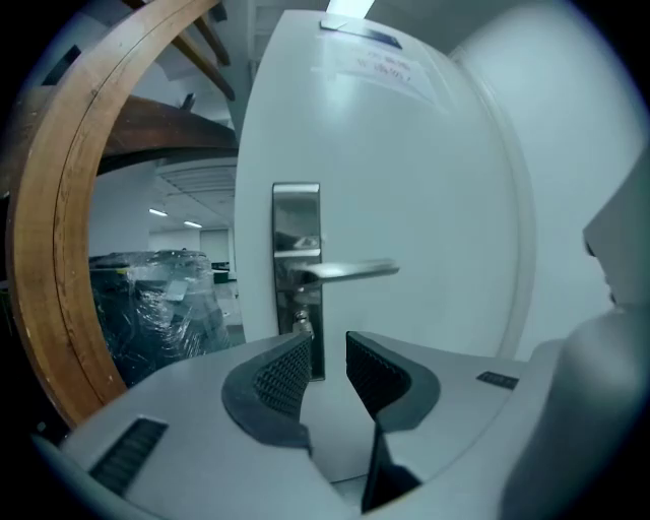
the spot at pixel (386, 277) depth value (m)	0.238
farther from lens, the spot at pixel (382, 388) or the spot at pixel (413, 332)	spot at pixel (413, 332)
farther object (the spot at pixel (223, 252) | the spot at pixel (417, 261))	spot at pixel (223, 252)
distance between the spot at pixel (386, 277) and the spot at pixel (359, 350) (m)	0.175
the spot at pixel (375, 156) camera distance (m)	0.220
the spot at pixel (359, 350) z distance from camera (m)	0.083
